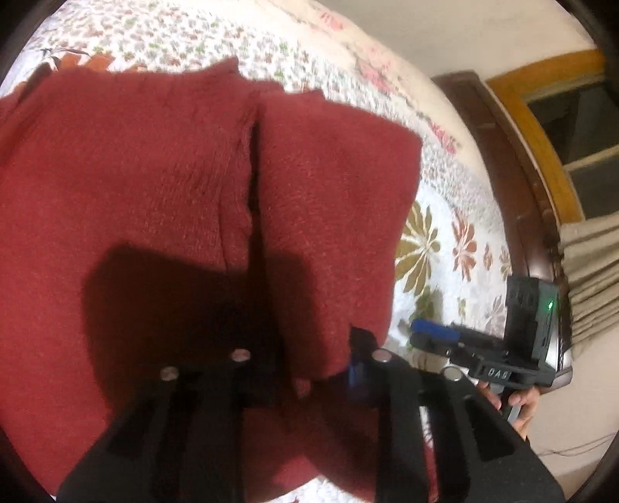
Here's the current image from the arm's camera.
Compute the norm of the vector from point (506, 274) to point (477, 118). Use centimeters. 85.1
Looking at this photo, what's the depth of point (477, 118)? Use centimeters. 86.1
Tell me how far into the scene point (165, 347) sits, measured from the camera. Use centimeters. 10.2
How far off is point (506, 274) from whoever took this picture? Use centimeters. 60.2
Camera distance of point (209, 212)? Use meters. 0.134
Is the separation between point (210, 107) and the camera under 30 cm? Yes
